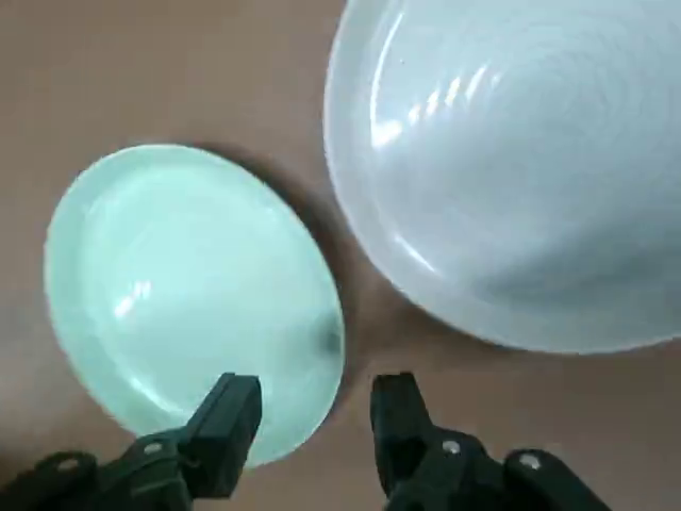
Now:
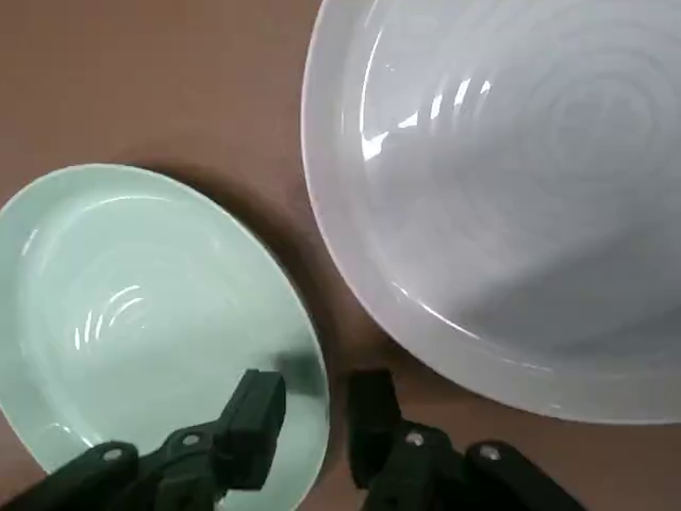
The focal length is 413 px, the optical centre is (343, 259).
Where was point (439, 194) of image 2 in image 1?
[436, 170]
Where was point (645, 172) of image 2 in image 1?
[599, 154]
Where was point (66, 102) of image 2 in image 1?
[127, 93]
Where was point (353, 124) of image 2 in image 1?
[367, 112]
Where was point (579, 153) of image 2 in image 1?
[548, 138]
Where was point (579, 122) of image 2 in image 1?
[548, 113]
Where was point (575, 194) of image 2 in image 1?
[544, 170]
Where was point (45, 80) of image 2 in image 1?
[110, 74]
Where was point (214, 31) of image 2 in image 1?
[254, 35]
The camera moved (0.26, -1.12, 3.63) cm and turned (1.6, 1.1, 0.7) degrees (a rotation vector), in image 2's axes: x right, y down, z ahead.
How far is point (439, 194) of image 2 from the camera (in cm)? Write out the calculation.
Match in image 1: (436, 170)
Lens distortion: small
Corrected for the turn = (436, 170) rotated by (-1.6, -1.1, -0.7) degrees = (426, 181)
Parallax in x = 426 − 439 = -13 px
Pixels from centre = 426 − 343 = 83 px
Depth = (focal length × move right − pixels from centre × move ahead) ÷ parallax = (413 × 0.26 − 83 × 3.63) ÷ (-13) = (107.38 − 301.29) ÷ (-13) = -193.91 ÷ (-13) = 14.9 cm
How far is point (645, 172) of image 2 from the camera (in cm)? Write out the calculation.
Match in image 1: (599, 154)
Lens distortion: small
Corrected for the turn = (599, 154) rotated by (-1.6, -1.1, -0.7) degrees = (585, 164)
Parallax in x = 585 − 645 = -60 px
Pixels from centre = 585 − 343 = 242 px
Depth = (focal length × move right − pixels from centre × move ahead) ÷ parallax = (413 × 0.26 − 242 × 3.63) ÷ (-60) = (107.38 − 878.46) ÷ (-60) = -771.08 ÷ (-60) = 12.9 cm
